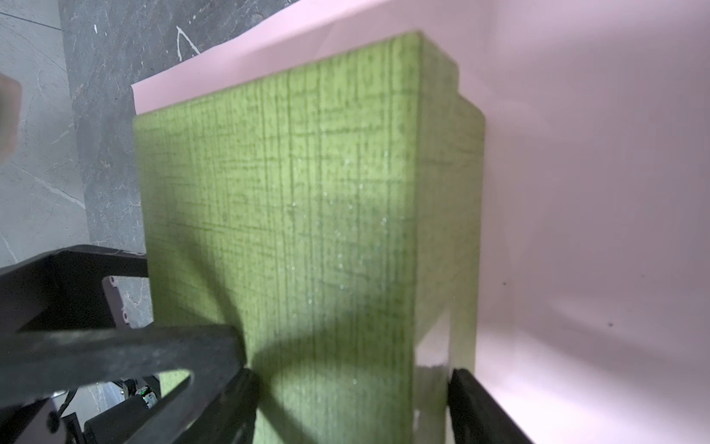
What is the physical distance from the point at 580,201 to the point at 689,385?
61mm

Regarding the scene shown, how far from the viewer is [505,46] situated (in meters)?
0.105

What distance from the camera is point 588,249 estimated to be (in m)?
0.100

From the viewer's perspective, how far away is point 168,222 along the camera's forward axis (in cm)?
11.4

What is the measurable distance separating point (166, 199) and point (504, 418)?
12.8 cm

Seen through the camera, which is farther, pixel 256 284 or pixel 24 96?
pixel 24 96

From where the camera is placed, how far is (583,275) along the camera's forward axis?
10.2 centimetres

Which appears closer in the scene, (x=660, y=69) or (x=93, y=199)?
(x=660, y=69)

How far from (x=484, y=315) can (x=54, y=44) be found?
71.5 cm

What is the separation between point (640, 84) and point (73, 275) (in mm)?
243

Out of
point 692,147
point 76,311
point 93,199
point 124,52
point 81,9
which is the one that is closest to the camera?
point 692,147

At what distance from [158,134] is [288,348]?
0.293ft

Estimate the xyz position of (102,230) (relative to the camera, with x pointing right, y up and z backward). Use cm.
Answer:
(-36.4, -1.2, -42.0)

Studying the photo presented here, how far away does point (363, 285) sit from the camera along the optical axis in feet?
0.208

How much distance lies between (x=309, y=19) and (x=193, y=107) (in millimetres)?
96

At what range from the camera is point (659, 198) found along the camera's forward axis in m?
0.089

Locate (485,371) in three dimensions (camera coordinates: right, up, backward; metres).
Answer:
(0.056, -0.061, -0.126)

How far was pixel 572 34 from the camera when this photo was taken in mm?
94

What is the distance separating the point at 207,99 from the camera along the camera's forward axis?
8.8 cm

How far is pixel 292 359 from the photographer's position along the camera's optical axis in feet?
0.265

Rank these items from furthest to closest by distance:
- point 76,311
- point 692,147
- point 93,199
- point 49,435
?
point 93,199 > point 76,311 > point 49,435 > point 692,147

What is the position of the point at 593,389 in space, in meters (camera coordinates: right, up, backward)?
(0.086, -0.057, -0.105)
